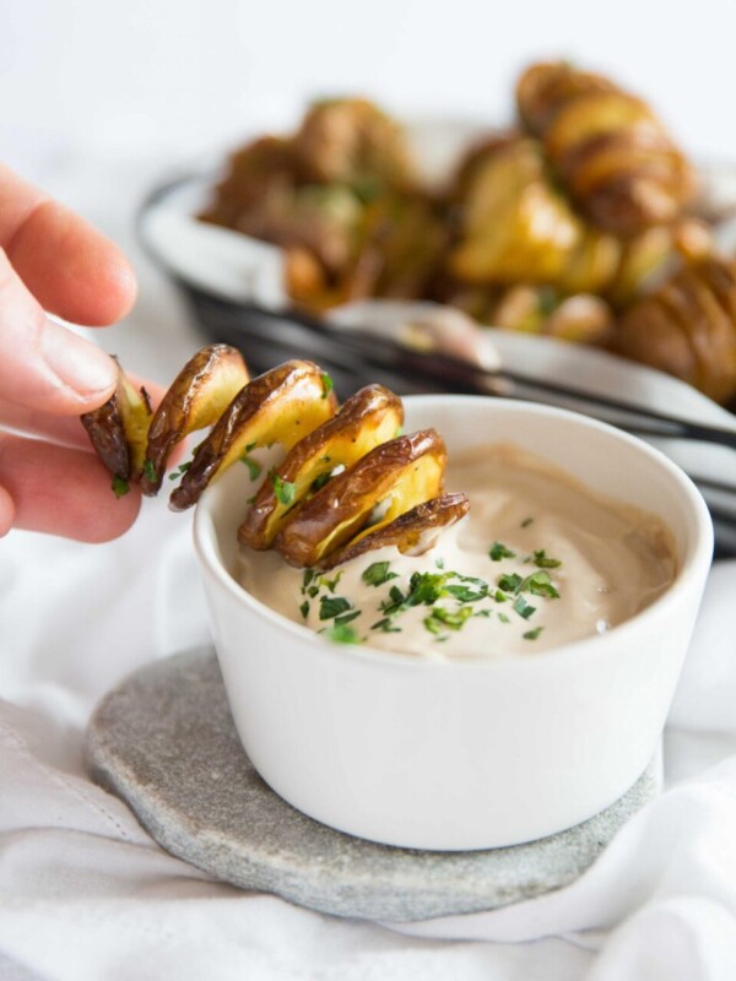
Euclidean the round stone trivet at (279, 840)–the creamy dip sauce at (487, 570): 6 cm.
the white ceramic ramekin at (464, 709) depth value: 31 cm.
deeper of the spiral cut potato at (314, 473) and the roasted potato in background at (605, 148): The roasted potato in background.
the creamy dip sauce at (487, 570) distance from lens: 34 cm.
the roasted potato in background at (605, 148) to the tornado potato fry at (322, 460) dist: 22 cm.
